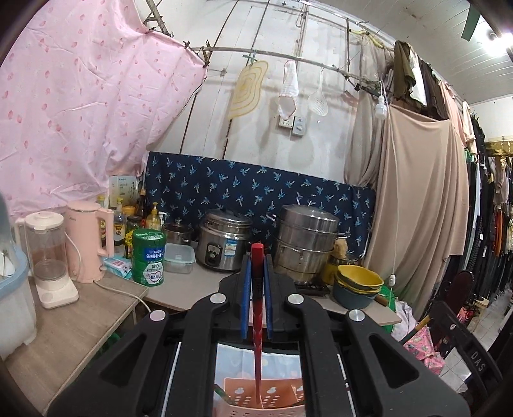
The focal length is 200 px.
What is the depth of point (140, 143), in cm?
89.0
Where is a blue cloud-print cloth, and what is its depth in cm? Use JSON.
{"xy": [282, 362], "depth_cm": 41.5}
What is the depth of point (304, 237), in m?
0.764
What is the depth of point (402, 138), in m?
0.948
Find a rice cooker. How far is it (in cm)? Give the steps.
Location: (222, 243)
Opposite edges: (199, 233), (245, 247)
Apparent size = √((245 - 199)² + (247 - 233)²) = 48 px
Physical size ≈ 21.8 cm
Distance from the camera = focal length · physical size / apparent size = 200 · 21.8 / 48 = 90.8 cm
